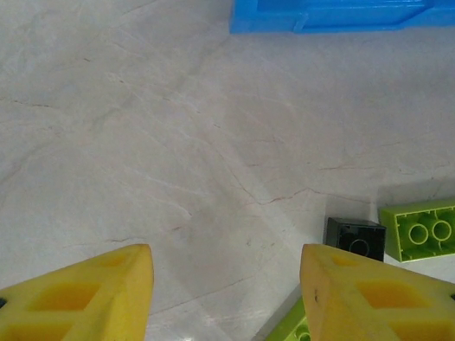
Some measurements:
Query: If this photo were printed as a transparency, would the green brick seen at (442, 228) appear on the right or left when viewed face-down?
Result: left
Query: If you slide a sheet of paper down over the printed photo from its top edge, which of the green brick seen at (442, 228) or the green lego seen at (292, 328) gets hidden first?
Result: the green brick
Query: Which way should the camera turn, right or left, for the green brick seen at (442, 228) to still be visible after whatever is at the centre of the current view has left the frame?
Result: right
